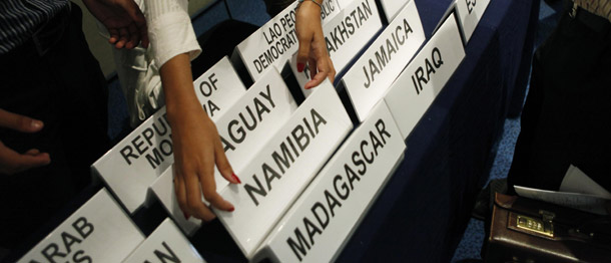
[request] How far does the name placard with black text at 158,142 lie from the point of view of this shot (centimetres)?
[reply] 81.0 cm
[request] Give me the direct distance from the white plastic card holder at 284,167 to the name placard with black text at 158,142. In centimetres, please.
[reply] 22.7 cm
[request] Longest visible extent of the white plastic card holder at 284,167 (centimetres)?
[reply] 27.6 cm
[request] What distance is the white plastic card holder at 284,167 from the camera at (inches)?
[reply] 29.8 in
